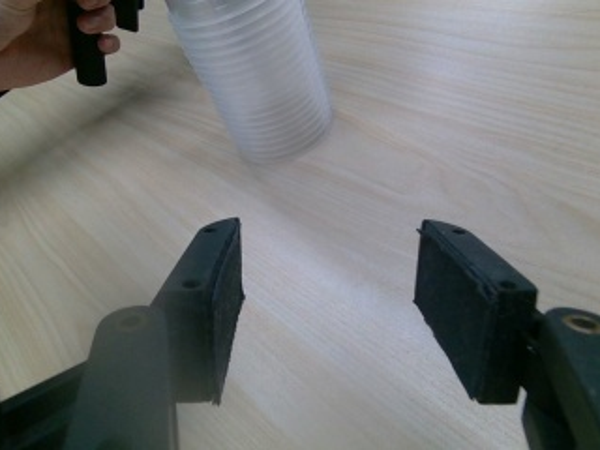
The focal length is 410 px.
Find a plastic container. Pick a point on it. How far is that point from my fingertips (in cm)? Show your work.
Where the fingertips would meet: at (325, 248), depth ≈ 11.2 cm
Plastic container: at (246, 40), depth ≈ 19.7 cm
Forward = object depth - fingertip depth = 19.7 - 11.2 = 8.5 cm
Right of the fingertips ≈ -3.2 cm
Down from the fingertips ≈ -9.6 cm
Straight-line distance = sqrt(forward^2 + right^2 + down^2) = sqrt(8.5^2 + (-3.2)^2 + (-9.6)^2) = 13.2 cm
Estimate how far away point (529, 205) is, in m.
0.186
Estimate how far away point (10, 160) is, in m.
0.369
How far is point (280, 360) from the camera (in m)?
0.178
